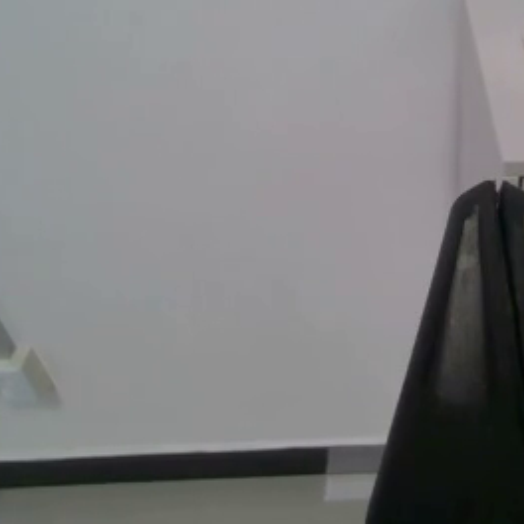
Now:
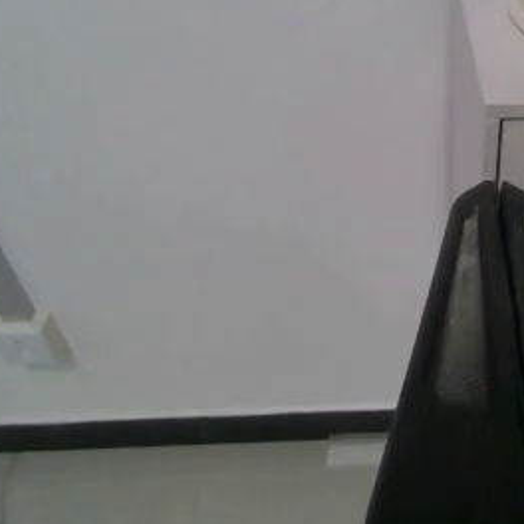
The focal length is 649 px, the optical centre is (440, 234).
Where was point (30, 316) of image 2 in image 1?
[10, 353]
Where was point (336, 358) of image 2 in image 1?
[335, 394]
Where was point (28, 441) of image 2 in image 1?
[11, 478]
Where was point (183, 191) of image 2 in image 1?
[169, 224]
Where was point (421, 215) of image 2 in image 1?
[426, 248]
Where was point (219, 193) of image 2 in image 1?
[208, 226]
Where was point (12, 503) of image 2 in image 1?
out of view
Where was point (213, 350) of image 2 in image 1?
[204, 386]
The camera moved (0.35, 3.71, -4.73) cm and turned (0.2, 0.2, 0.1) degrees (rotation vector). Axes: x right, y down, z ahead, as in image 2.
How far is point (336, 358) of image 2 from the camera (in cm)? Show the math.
In image 1: (335, 394)
Lens distortion: small
Without the rotation = (335, 394) rotated by (-0.2, -0.2, -0.1) degrees = (333, 397)
Parallax in y = 397 - 358 = 39 px
Pixels from centre = 397 - 234 = 163 px
Depth = (focal length × move down - pixels from centre × move ahead) / parallax = (649 × 3.71 - 163 × (-4.73)) / 39 = (2407.79 - (-770.99)) / 39 = 3178.78 / 39 = 81.5 cm
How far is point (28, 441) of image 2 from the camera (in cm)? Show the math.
In image 1: (11, 478)
Lens distortion: small
Without the rotation = (11, 478) rotated by (-0.2, -0.2, -0.1) degrees = (8, 482)
Parallax in y = 482 - 441 = 41 px
Pixels from centre = 482 - 234 = 248 px
Depth = (focal length × move down - pixels from centre × move ahead) / parallax = (649 × 3.71 - 248 × (-4.73)) / 41 = (2407.79 - (-1173.04)) / 41 = 3580.83 / 41 = 87.3 cm
